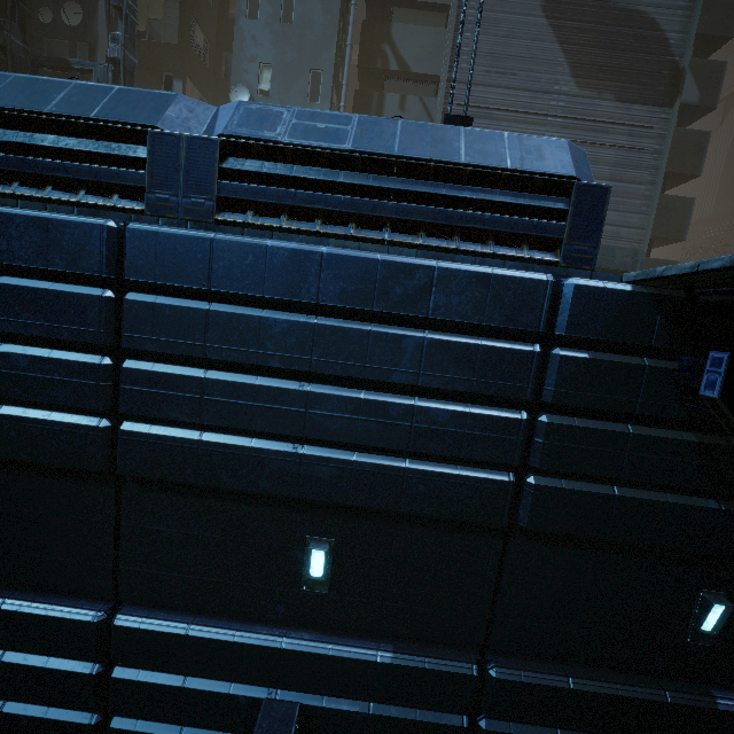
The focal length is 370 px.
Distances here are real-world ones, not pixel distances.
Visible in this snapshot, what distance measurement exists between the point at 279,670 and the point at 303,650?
0.53 meters

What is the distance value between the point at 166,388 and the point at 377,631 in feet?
16.4

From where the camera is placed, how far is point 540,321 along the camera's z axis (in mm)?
4918

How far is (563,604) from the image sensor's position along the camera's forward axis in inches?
224

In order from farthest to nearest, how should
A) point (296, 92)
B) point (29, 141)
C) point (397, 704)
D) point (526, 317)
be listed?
point (296, 92) → point (397, 704) → point (29, 141) → point (526, 317)

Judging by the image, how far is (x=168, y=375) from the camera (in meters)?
5.18

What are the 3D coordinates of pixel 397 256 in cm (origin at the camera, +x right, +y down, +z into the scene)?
(41, -149, 493)

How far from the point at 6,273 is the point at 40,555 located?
14.4 feet

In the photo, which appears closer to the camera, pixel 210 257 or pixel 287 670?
pixel 210 257

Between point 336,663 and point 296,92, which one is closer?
point 336,663

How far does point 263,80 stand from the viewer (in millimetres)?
16312

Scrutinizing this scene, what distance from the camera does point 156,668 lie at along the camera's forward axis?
5.83 meters

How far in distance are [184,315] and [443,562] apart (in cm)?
528

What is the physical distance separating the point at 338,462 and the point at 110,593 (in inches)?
174

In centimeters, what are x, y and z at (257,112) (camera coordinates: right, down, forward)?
(-165, -382, 552)

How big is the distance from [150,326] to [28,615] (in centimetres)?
509

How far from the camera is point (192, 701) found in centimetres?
589

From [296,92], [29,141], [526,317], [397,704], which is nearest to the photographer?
[526,317]

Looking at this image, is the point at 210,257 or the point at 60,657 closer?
the point at 210,257

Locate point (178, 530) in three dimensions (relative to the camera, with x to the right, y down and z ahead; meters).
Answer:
(-2.95, 2.55, 5.73)

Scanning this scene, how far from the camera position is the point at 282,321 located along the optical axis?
16.5 feet

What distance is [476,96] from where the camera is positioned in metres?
14.7

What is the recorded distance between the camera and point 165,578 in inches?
230
